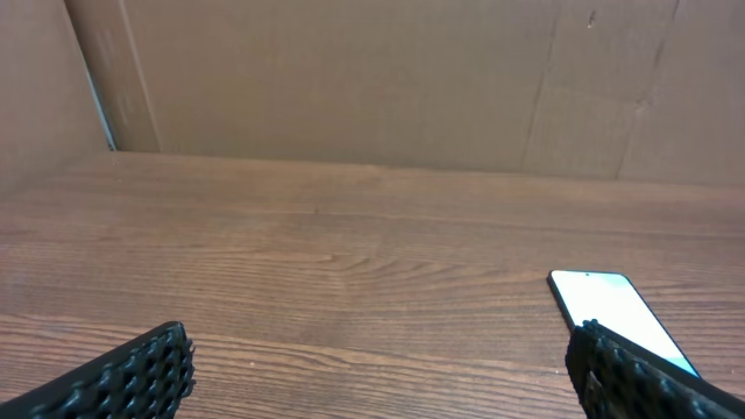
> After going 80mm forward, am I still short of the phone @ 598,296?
yes
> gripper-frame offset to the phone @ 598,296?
Move 20.6cm right, 15.0cm down and 20.3cm forward.
